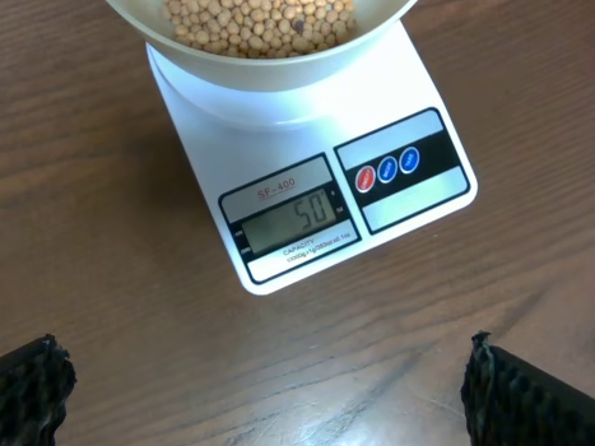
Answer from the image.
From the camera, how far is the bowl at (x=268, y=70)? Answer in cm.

16.7 cm.

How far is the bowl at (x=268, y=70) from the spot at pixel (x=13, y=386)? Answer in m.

0.138 m.

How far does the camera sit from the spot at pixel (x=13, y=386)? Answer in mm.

73 mm.

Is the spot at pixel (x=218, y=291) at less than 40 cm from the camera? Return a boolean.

True

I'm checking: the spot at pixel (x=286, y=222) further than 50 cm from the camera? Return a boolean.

False

